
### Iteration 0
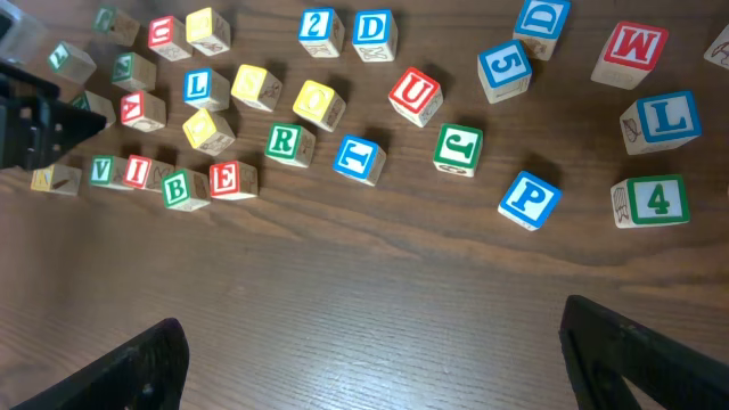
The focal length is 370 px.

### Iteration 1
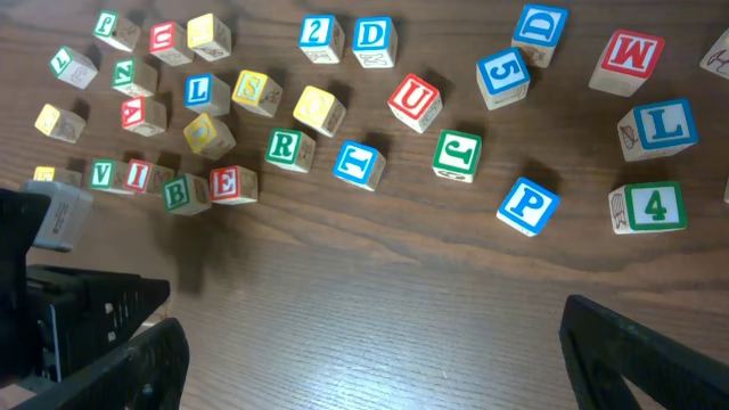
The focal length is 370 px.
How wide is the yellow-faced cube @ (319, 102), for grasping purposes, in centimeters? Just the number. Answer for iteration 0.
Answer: 4.0
